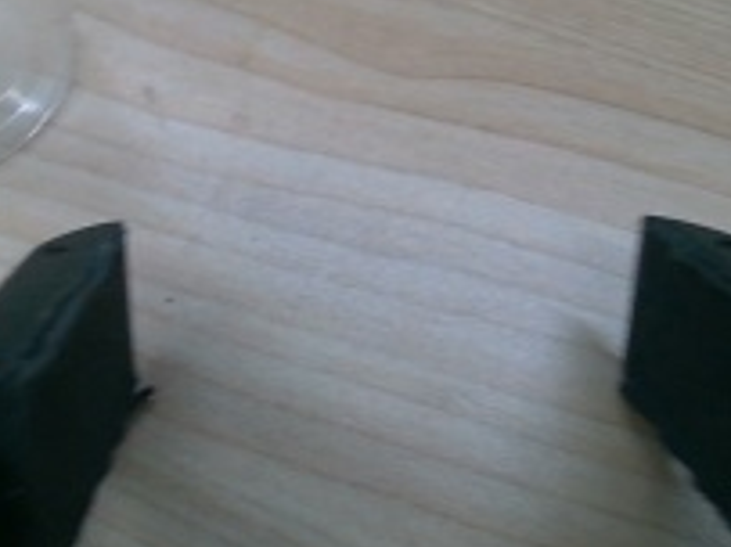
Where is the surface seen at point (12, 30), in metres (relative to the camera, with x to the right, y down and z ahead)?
(-0.054, -0.037, 0.113)

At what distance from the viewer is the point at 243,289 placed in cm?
11.2

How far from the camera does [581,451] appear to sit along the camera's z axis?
10.4 centimetres

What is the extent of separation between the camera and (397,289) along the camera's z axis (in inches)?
4.46

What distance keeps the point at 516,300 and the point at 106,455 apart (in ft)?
0.197

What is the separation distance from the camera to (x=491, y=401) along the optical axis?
0.107m

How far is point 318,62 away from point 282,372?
0.055 metres

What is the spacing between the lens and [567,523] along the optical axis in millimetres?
100

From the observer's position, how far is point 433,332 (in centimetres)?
11.1

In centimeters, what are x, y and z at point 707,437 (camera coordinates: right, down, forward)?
(3.4, 1.6, 8.1)

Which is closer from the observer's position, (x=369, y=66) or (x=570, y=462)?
(x=570, y=462)

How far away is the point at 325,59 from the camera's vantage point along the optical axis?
0.430 ft

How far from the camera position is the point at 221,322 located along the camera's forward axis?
109mm

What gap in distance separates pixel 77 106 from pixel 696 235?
0.094 metres

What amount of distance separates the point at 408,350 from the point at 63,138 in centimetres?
6.4

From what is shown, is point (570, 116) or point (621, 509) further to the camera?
point (570, 116)

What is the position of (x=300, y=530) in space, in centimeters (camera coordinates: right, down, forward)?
(-0.8, 3.1, 9.7)

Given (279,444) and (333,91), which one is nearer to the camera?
(279,444)

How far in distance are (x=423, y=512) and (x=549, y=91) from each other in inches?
2.82

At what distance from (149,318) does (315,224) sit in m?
0.028

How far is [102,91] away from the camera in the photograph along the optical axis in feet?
0.413
